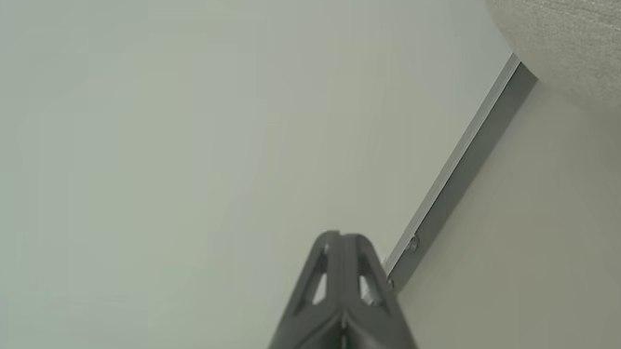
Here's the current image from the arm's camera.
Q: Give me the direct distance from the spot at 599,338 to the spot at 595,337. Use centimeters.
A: 0.4 centimeters
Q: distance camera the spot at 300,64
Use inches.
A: 23.9 inches
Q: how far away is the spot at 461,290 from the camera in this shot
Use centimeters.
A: 70.3 centimeters
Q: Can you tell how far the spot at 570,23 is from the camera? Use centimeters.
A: 24.2 centimeters
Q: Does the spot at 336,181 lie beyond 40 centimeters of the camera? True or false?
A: true
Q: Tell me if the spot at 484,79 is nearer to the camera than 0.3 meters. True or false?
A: false
